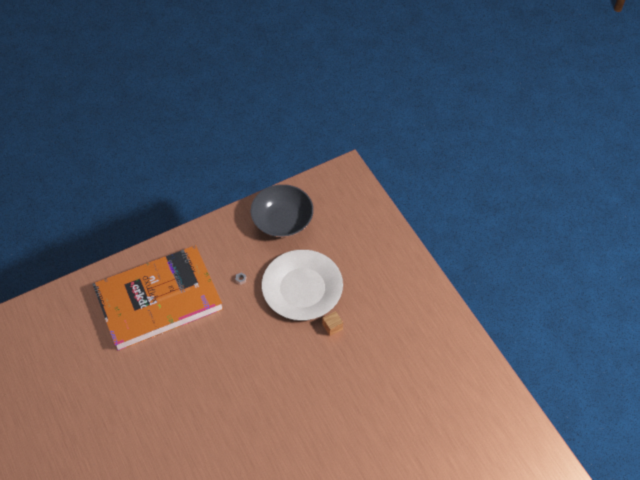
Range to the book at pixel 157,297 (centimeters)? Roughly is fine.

174

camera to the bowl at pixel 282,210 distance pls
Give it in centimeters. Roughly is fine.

187

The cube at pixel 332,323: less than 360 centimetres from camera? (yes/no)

yes

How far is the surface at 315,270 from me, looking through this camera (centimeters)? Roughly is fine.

180

